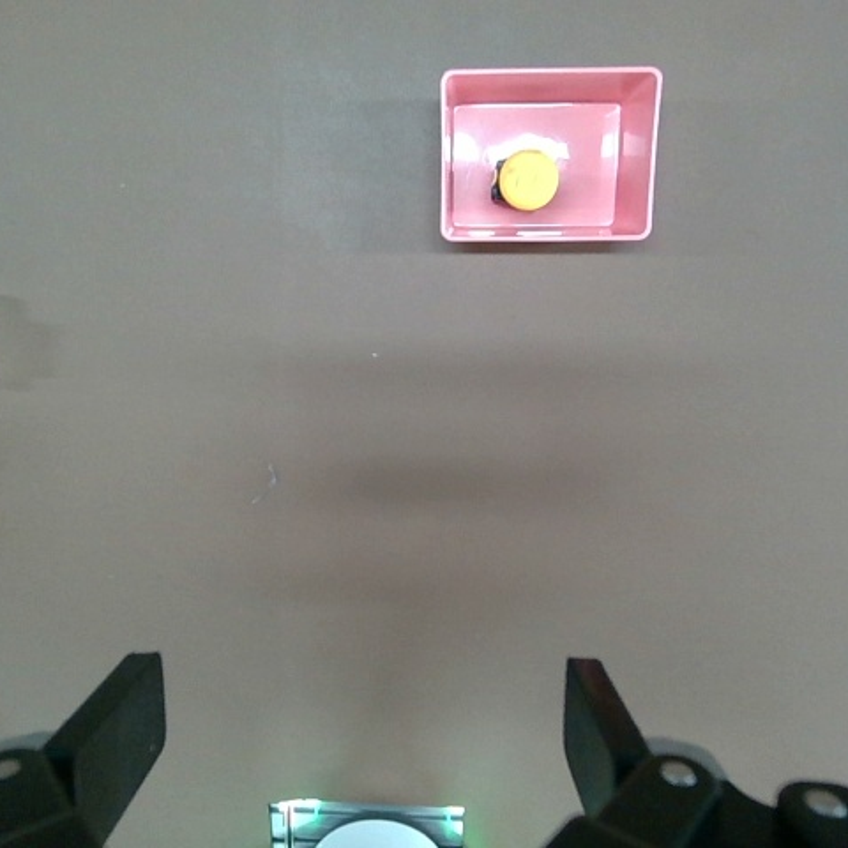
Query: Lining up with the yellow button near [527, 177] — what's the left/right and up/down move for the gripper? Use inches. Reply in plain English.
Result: Getting the TCP in line with the yellow button near [527, 177] takes 3.4 inches right and 7.5 inches up.
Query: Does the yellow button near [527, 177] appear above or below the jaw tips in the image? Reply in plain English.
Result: The yellow button near [527, 177] appears above the jaw tips in the image.
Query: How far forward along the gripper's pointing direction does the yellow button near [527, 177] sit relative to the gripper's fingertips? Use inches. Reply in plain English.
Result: The along-axis distance from the fingertips to the yellow button near [527, 177] works out to 12.2 inches.
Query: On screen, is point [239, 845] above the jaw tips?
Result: No.
